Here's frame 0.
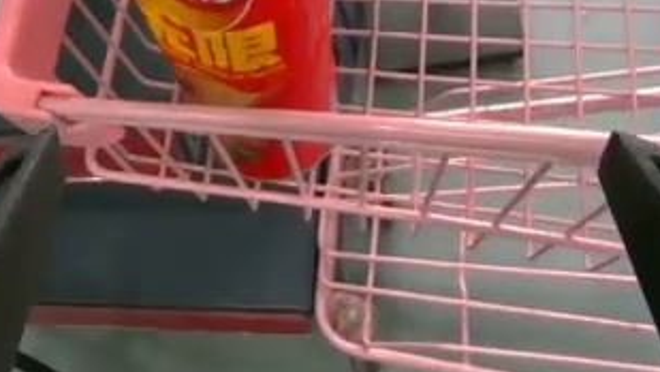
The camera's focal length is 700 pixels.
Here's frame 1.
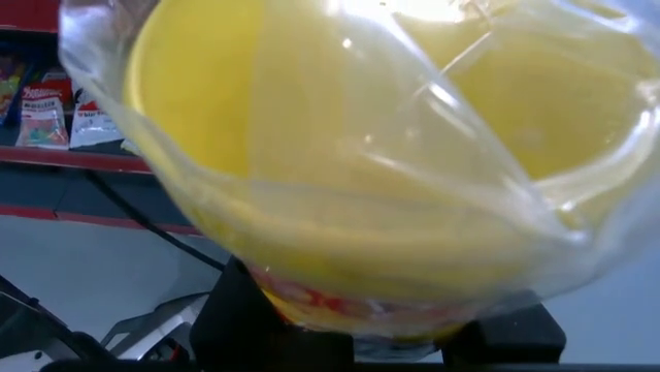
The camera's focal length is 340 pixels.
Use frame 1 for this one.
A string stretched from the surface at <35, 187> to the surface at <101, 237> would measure twenty-nine centimetres.
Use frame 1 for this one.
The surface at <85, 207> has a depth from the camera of one hundred eighteen centimetres.
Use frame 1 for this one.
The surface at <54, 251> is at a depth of one hundred twenty centimetres.
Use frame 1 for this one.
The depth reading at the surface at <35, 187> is one hundred twenty-one centimetres.
